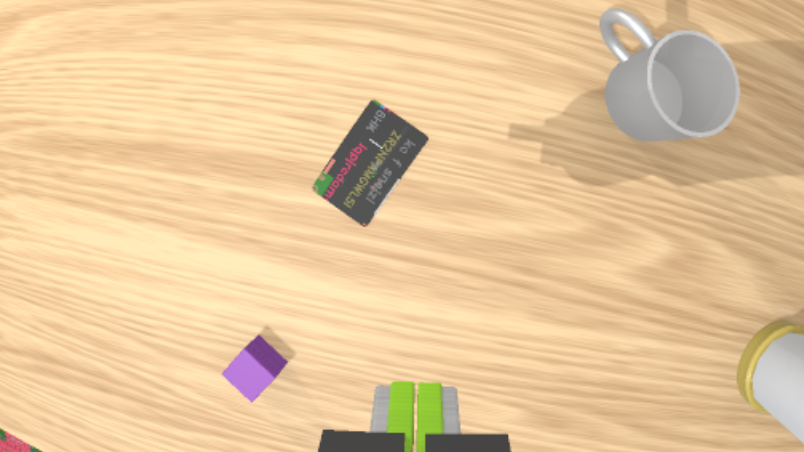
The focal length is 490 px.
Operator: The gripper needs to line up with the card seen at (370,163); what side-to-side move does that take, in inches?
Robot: Left 1.5 inches.
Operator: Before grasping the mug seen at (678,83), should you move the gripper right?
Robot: Yes.
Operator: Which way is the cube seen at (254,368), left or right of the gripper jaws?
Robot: Left.
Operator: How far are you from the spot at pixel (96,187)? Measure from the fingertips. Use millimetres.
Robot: 406 millimetres.
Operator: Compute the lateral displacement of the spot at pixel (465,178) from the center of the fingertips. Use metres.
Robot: Right 0.035 metres.
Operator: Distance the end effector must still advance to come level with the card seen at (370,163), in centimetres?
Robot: 25.8 centimetres.
